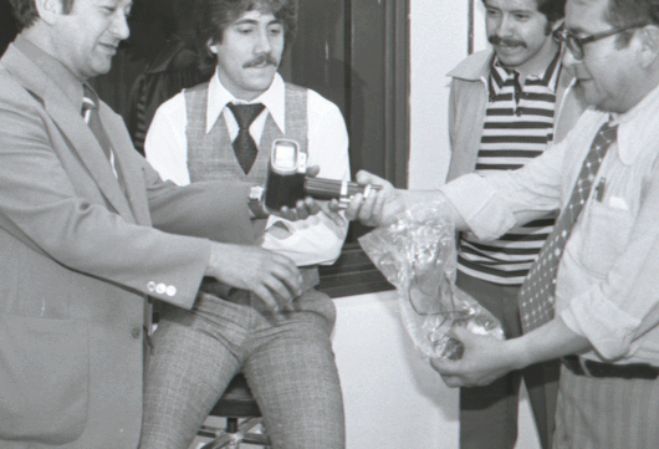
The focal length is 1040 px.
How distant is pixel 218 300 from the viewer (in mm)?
2142

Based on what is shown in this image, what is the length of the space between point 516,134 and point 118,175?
855mm

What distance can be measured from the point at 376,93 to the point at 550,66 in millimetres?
368

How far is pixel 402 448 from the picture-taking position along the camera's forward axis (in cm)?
254

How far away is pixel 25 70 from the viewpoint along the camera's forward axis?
185cm

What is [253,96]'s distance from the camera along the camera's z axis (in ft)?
7.13

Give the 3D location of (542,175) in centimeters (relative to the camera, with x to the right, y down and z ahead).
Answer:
(43, -10, 217)

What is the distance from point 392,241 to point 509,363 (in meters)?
0.35

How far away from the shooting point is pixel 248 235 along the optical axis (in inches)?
82.5

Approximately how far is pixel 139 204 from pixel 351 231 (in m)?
0.51

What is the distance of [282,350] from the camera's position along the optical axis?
2.13m

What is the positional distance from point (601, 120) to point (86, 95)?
0.99 metres

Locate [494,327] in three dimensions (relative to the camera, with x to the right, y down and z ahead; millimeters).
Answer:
(334, 210, 2170)

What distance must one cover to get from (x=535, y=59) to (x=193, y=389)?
0.99 metres

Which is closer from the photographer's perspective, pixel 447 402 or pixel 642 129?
pixel 642 129

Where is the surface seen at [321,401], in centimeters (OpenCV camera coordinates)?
(-2, 35, 209)

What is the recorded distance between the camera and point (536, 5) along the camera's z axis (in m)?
2.21

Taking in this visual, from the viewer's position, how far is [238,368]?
215cm

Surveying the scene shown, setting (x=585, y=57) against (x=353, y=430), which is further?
(x=353, y=430)

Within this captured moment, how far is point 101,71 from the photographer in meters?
1.99
